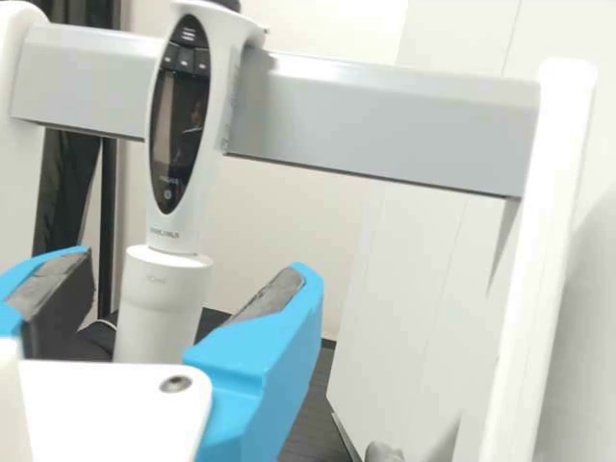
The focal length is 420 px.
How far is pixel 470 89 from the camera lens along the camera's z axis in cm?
18.4

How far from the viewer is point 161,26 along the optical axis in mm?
951

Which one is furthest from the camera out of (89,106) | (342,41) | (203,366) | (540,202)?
(342,41)

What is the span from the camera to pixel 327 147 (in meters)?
0.192

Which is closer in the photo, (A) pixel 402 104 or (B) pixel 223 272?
(A) pixel 402 104

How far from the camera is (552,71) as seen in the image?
0.179 metres

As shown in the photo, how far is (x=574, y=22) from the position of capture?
0.236 m

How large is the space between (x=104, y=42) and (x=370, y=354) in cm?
33.4

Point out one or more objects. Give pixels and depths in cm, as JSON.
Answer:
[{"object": "pipette", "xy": [163, 298], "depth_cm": 17.5}]

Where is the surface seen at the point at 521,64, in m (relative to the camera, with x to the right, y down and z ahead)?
(0.132, -0.105, 0.268)

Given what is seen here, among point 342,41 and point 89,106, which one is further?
point 342,41

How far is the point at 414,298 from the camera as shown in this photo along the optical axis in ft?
1.140

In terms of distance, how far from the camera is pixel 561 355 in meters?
0.235

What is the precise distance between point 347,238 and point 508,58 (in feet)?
2.434

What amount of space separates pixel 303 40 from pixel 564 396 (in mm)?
883

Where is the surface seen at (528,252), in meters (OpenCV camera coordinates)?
(0.090, 0.009, 0.175)

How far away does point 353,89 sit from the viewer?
0.621 feet

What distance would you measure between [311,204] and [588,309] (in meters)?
0.805
